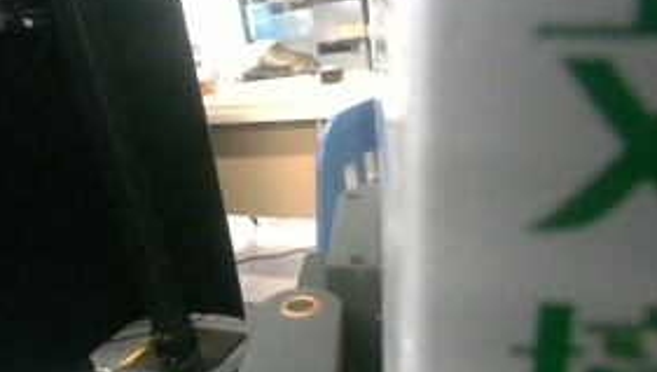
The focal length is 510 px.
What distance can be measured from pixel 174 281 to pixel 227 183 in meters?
0.41

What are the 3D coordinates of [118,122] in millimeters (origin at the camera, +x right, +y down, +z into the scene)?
(-526, -159, 1337)

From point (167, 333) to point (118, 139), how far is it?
0.56 m

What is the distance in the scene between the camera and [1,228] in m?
1.22

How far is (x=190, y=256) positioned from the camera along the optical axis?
1469 millimetres

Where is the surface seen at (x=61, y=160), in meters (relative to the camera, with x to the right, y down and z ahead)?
(-0.667, -0.064, 1.346)

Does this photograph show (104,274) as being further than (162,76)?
Yes

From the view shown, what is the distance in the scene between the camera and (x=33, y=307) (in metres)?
1.29

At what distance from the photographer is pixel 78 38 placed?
4.160ft

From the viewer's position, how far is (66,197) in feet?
4.46

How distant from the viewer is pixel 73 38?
1.27 meters

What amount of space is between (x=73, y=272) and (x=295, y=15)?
362.1cm

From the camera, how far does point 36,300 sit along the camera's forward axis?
1.29 m

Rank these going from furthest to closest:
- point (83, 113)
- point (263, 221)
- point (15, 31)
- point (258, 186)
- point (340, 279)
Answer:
point (263, 221)
point (258, 186)
point (83, 113)
point (15, 31)
point (340, 279)

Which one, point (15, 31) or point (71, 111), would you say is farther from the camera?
point (71, 111)

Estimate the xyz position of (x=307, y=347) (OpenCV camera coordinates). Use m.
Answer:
(-0.003, 0.023, 0.074)

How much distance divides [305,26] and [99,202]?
11.289 ft

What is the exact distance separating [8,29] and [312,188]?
0.89 metres

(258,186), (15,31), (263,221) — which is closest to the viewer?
(15,31)

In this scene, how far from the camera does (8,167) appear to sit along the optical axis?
4.055ft

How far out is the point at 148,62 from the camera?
4.293 feet

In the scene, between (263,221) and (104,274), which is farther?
(263,221)

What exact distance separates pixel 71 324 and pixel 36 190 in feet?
1.17
